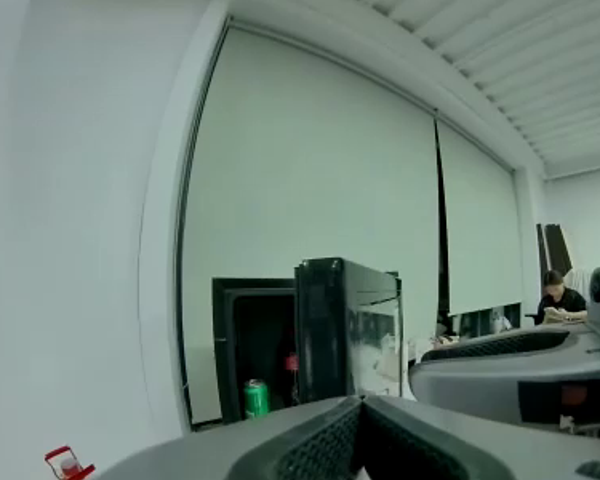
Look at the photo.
Taking the can located at x=256, y=397 as the reference, how far behind it is point x=360, y=167 in depth in centimetres? Number only.
Answer:
91
